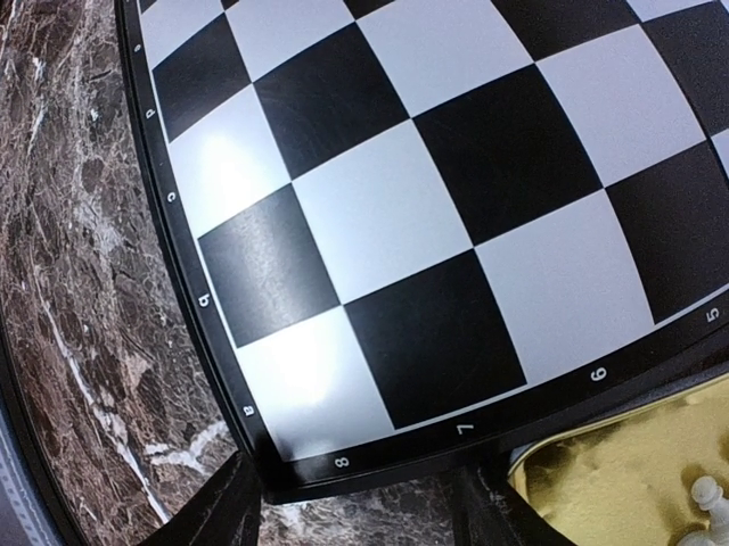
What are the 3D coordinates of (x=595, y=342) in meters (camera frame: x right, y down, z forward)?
(0.051, 0.015, 0.071)

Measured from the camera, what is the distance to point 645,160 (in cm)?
6.5

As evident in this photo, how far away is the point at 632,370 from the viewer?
6.8 centimetres

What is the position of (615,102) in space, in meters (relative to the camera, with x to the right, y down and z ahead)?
(0.057, -0.037, 0.066)

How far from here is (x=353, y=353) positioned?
87mm

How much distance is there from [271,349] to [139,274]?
0.071 m

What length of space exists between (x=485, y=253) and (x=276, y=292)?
0.049 m

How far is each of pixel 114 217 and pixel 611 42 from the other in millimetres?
170

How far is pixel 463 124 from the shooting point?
0.077m

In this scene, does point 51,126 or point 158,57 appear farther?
point 51,126

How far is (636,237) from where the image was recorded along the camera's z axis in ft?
0.220

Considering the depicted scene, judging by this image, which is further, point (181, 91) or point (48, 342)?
point (48, 342)

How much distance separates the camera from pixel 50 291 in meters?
0.151

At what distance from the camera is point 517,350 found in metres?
0.076

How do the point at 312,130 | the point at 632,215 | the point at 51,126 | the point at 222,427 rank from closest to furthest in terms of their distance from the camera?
1. the point at 632,215
2. the point at 312,130
3. the point at 222,427
4. the point at 51,126

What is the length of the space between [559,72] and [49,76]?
0.244 meters

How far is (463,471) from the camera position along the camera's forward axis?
0.088m

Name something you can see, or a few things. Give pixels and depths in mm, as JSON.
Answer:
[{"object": "gold tray", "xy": [621, 472], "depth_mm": 80}, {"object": "board", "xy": [433, 205], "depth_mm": 80}]
